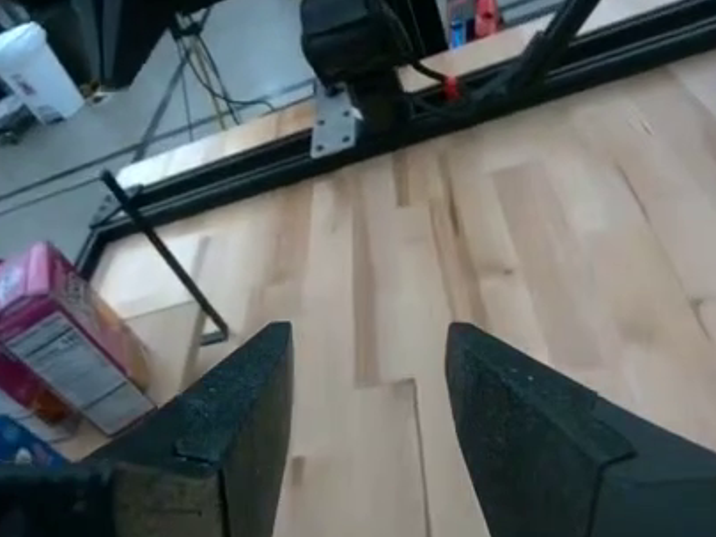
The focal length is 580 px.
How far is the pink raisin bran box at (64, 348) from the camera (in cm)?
34.8
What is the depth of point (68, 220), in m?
2.840
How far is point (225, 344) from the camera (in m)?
0.486
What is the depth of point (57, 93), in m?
3.976
